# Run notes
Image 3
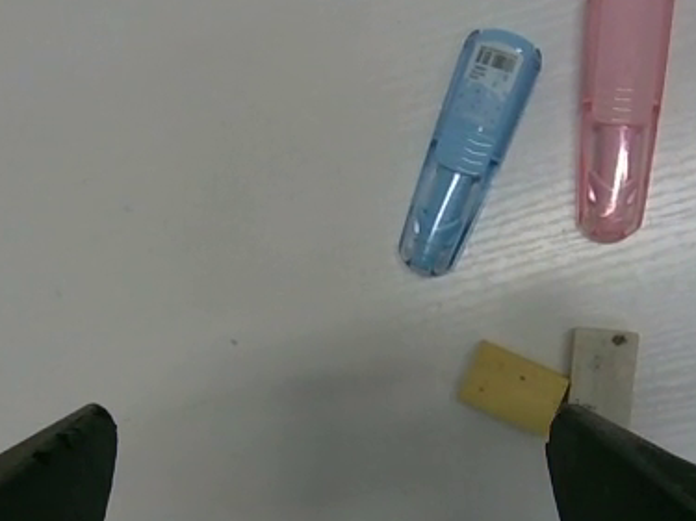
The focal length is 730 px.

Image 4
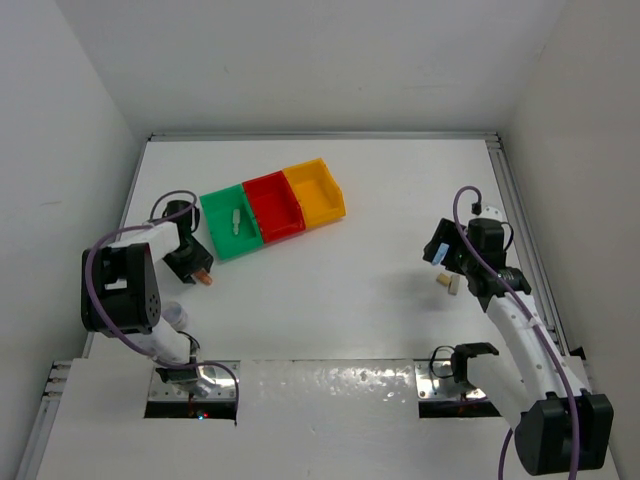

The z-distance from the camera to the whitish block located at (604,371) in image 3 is 23.2 cm.
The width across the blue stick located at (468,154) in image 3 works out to 2.4 cm.
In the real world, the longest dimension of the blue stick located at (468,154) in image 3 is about 8.4 cm.
